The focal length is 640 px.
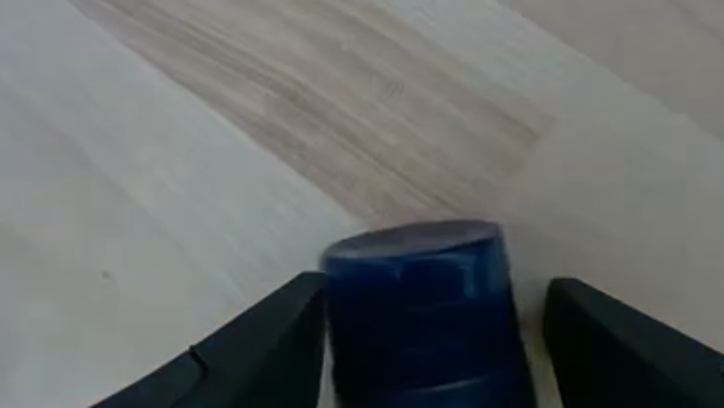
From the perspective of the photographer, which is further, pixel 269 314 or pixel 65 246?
pixel 65 246

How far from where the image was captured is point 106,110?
0.115 meters

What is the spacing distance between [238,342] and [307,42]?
0.054 meters

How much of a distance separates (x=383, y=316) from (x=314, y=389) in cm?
1.6

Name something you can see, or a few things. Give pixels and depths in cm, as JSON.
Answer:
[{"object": "dark navy mini tube", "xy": [422, 371], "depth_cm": 8.8}]

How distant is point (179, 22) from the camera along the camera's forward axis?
11.2cm

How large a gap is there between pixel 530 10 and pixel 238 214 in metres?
0.059

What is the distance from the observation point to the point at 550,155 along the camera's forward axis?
9.9 cm

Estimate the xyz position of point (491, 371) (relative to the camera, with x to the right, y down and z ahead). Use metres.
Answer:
(0.018, 0.024, 0.089)

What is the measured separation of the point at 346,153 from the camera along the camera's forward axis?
10.6cm

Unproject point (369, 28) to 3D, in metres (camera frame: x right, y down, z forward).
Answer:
(0.001, -0.029, 0.105)

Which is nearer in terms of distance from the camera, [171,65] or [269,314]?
[269,314]

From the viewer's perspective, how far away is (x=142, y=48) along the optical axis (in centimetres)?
11.4

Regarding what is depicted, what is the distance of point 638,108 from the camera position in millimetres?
97

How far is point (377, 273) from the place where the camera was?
3.51 inches

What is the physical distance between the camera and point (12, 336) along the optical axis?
11.9 cm

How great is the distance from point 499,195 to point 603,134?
19mm

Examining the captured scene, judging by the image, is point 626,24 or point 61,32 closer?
point 626,24
